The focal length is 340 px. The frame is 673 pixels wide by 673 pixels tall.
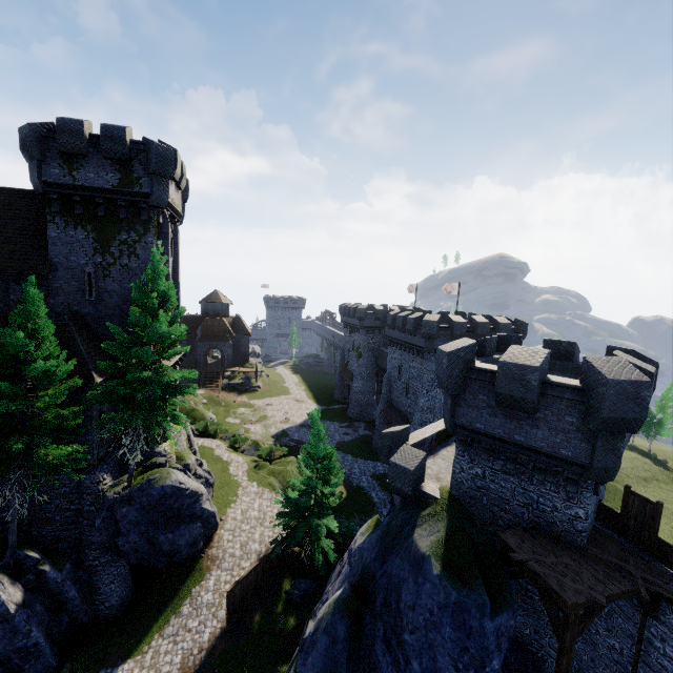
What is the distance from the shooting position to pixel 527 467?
13.0 meters

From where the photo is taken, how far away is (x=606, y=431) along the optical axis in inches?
420

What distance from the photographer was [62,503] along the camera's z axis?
19.5 metres

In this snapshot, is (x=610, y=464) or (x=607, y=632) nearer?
(x=610, y=464)

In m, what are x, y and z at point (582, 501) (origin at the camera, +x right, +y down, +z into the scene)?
(8.59, 5.75, 11.77)

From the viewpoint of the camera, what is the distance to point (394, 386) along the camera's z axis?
3950 centimetres

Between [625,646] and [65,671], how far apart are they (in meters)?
24.7

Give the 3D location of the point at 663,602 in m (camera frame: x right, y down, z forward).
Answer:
(10.26, 8.35, 10.58)

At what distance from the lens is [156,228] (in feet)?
73.5

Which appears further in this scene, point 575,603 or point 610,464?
point 610,464

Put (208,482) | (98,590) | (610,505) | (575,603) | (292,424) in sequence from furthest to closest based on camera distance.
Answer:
1. (292,424)
2. (610,505)
3. (208,482)
4. (98,590)
5. (575,603)

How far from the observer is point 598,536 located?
12508mm

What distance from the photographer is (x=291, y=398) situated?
194 ft

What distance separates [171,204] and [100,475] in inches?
710

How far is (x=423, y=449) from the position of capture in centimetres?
2083

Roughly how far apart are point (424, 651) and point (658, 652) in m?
7.30

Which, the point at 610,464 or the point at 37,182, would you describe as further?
the point at 37,182

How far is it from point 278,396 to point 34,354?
4467cm

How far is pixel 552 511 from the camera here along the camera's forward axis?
12438 mm

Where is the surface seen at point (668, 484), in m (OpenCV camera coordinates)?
(38.30, 17.05, 38.84)

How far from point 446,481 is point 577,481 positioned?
7201 millimetres

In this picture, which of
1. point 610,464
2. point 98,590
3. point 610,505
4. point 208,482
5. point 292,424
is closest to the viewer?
point 610,464

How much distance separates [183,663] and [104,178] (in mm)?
27098
